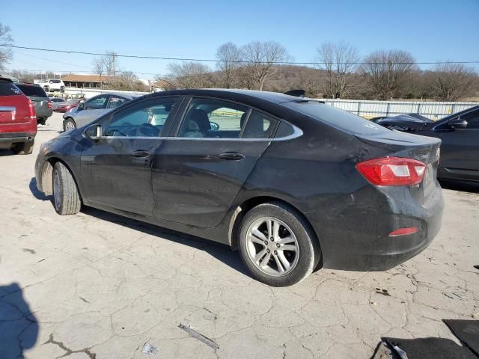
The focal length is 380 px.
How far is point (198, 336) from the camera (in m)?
2.469
